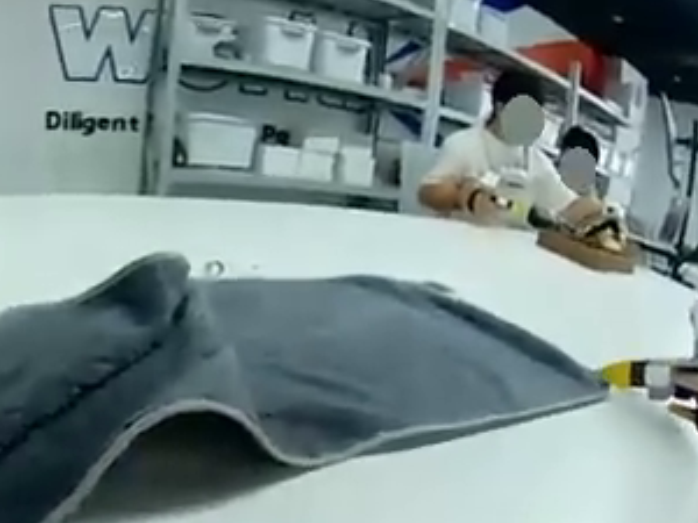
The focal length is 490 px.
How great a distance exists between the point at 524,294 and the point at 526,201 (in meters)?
1.161

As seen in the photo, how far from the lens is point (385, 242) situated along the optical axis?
102.7 cm

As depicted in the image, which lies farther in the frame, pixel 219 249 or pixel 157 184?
pixel 157 184

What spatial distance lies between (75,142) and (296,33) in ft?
4.433

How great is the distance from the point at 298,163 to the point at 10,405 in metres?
2.658

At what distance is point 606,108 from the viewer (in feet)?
12.826

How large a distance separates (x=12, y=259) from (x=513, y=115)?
1722 millimetres

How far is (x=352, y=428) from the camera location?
0.322 metres

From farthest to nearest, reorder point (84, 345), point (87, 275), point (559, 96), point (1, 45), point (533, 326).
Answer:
point (559, 96) → point (1, 45) → point (533, 326) → point (87, 275) → point (84, 345)

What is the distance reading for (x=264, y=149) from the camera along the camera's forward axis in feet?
8.817

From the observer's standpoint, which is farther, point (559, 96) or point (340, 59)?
point (559, 96)

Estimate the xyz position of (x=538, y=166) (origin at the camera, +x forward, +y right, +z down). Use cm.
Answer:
(192.7, 80.7, -40.1)

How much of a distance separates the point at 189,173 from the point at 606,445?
7.420 ft

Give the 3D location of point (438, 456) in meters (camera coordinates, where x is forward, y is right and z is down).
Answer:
(0.323, 0.068, 0.131)

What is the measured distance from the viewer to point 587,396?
0.455m

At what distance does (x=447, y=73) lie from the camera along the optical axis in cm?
360.0

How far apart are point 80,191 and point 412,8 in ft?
7.283

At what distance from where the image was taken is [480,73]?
3696 mm

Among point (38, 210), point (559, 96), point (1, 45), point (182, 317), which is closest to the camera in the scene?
point (182, 317)

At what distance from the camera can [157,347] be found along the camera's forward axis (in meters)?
0.357

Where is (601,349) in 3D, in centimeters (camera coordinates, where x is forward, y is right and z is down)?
(64.3, 37.6, 11.0)

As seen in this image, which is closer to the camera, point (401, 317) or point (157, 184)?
point (401, 317)

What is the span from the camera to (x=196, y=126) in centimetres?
238.1
